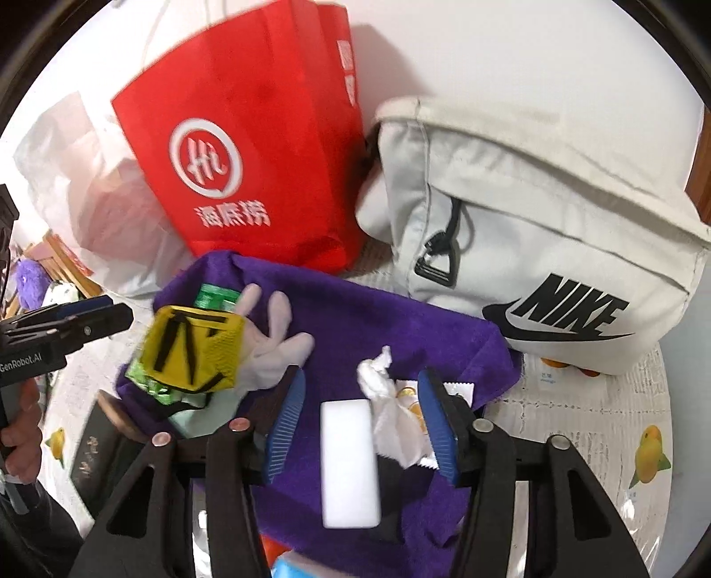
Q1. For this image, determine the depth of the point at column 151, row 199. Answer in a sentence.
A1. Relative to the camera, the point at column 151, row 199 sits at a depth of 0.272 metres.

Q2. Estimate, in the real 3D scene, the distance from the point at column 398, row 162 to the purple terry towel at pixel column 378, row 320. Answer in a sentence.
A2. The 3D distance between the point at column 398, row 162 and the purple terry towel at pixel column 378, row 320 comes to 0.133 metres.

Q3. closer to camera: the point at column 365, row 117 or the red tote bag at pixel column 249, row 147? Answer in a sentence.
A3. Depth-wise, of the point at column 365, row 117 and the red tote bag at pixel column 249, row 147, the nearer is the red tote bag at pixel column 249, row 147.

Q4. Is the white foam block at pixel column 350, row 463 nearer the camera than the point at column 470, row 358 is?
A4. yes

